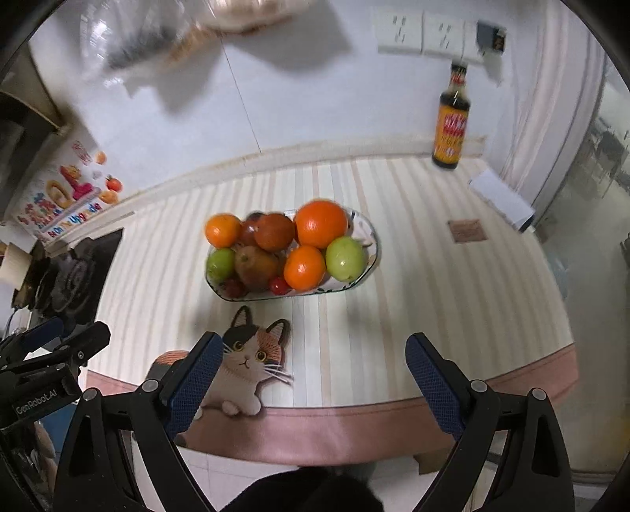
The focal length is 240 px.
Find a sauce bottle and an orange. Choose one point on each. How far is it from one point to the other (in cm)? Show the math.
Sauce bottle: pixel (453, 100), depth ≈ 32.0 cm
Orange: pixel (320, 221), depth ≈ 33.0 cm
Offset in the image plane ≈ 35.7 cm
Depth offset = 33.0 − 32.0 = 1.0 cm
Total distance = √(offset in the image plane² + depth offset²) = √(35.7² + 1.0²) = 35.7 cm
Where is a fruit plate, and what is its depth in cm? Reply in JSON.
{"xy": [362, 230], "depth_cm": 37.9}
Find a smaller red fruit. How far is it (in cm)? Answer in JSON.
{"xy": [278, 286], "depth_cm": 33.2}
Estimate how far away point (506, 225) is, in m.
0.363
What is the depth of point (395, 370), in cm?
28.5
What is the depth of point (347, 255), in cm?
31.4
